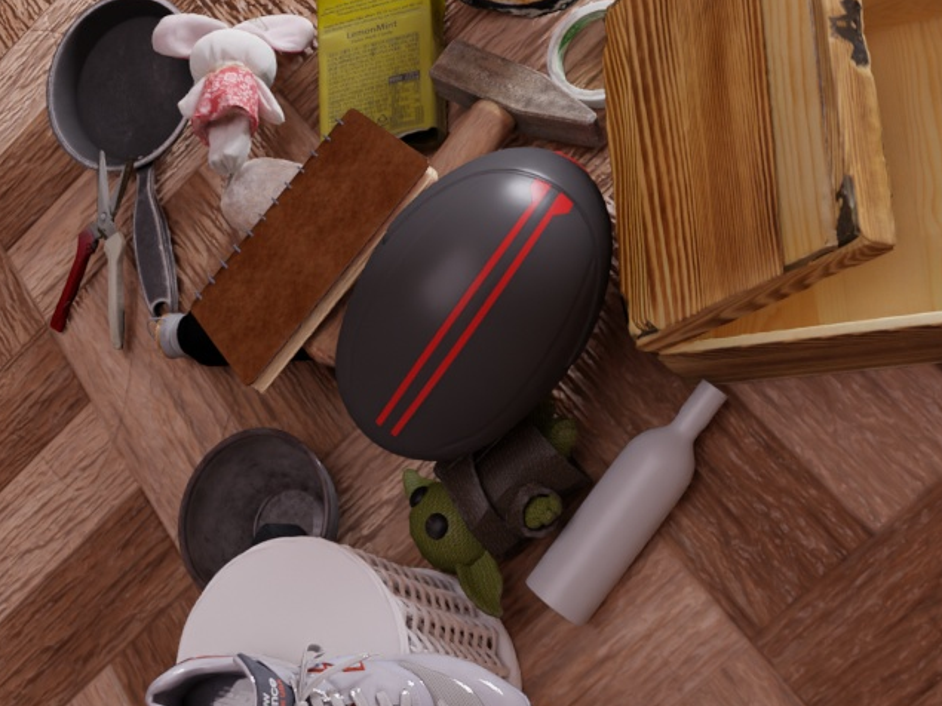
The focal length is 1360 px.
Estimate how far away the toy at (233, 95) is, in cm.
127.5
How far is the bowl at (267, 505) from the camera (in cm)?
112.6
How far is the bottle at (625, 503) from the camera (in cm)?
98.7
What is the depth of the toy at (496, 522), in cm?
102.4
